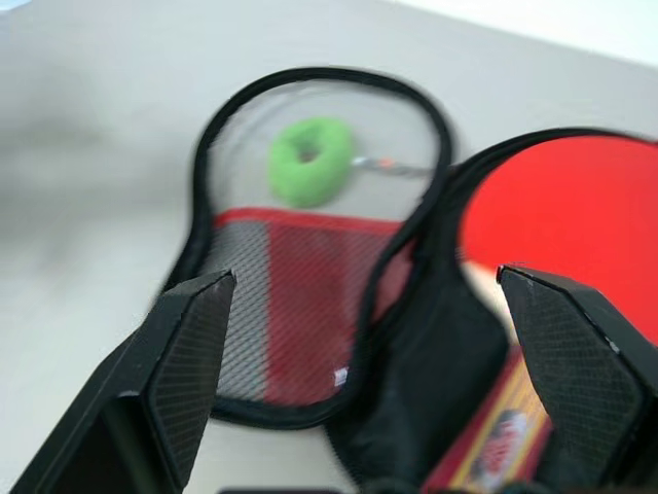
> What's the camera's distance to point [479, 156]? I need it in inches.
I'd estimate 10.8 in.
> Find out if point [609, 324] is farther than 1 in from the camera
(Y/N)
Y
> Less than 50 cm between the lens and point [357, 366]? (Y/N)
Y
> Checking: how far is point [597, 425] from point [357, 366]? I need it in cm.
Close to 13.9 cm.
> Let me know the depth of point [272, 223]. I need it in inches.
Around 10.5 in.
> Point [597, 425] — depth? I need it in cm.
Depth: 6.9 cm.
